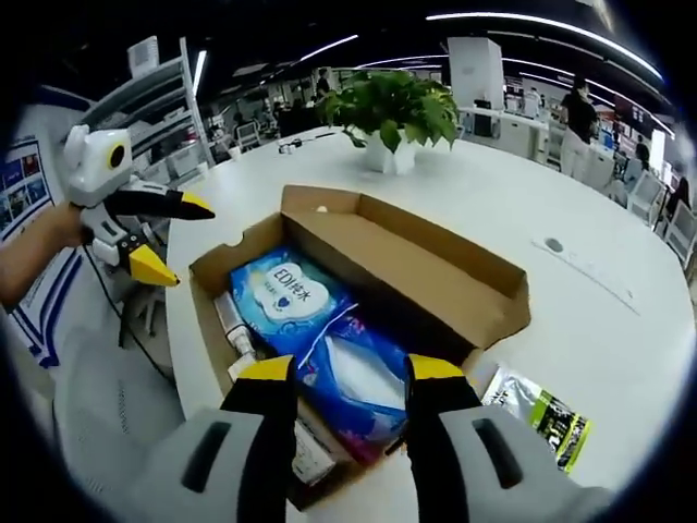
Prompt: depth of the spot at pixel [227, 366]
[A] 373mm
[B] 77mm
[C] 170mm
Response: [C]

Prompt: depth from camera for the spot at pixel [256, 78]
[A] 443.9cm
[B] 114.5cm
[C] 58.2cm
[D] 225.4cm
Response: [A]

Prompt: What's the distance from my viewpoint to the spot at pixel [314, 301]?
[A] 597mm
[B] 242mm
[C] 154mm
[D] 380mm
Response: [B]

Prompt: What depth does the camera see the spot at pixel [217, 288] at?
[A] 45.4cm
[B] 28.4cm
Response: [B]

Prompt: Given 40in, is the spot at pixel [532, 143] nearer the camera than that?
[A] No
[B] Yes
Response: [A]

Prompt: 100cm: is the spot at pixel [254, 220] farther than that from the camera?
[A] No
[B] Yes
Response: [A]

